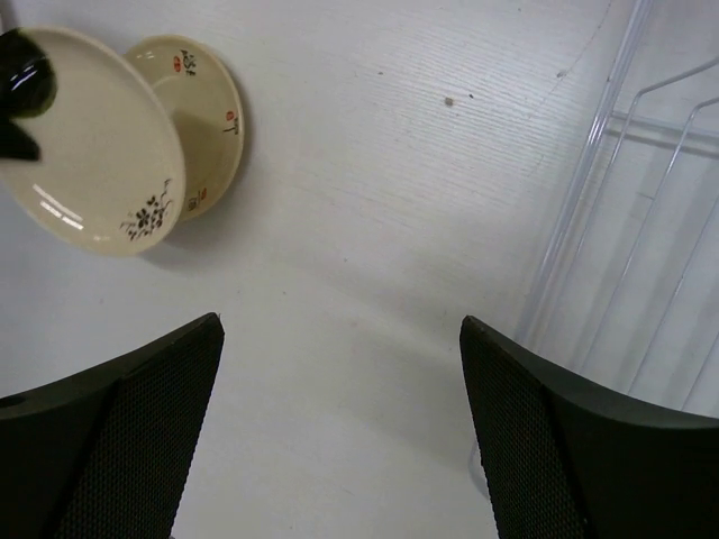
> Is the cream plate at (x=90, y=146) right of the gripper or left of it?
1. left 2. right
1
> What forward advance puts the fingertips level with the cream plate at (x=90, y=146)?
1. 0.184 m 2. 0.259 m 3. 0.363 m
1
